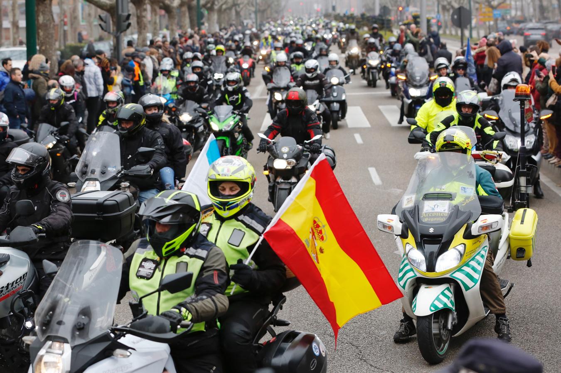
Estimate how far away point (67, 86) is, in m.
14.41
